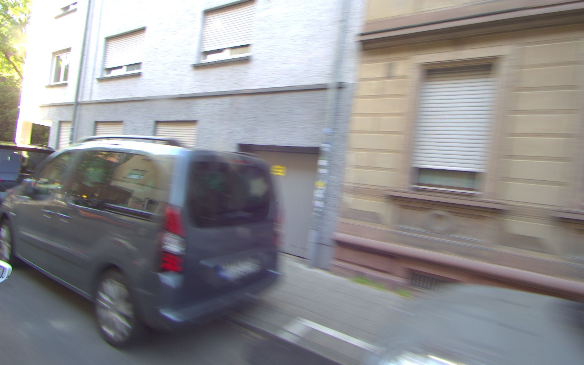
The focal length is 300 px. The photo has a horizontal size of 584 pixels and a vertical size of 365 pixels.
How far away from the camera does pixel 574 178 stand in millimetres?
3790

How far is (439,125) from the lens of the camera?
4806 mm

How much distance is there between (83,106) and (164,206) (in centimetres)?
1085

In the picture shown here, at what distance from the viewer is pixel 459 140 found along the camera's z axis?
465 centimetres

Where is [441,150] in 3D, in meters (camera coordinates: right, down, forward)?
(2.34, -0.61, 4.74)

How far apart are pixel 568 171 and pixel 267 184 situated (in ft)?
12.6

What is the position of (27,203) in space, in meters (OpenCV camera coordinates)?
(-3.17, 0.14, 3.58)

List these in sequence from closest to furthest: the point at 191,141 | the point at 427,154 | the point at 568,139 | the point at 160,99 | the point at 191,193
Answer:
the point at 191,193 → the point at 568,139 → the point at 427,154 → the point at 191,141 → the point at 160,99

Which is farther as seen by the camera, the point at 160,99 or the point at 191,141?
the point at 160,99

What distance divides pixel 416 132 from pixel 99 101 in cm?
1002

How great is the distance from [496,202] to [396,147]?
1.61 m

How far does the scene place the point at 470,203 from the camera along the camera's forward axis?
4.26 meters

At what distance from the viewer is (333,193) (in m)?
5.46

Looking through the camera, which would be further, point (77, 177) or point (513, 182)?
point (513, 182)

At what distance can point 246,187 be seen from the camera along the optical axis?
3036 millimetres

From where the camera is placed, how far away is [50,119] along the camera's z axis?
11984 mm

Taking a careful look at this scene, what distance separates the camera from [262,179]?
10.9 feet

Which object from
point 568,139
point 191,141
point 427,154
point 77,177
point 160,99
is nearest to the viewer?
point 77,177

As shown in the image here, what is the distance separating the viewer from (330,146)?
5.54 metres

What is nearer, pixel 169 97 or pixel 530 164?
pixel 530 164

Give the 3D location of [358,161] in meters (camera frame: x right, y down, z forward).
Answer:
(1.15, -0.50, 5.28)

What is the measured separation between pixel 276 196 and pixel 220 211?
1.00 meters

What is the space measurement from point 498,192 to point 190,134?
6714mm
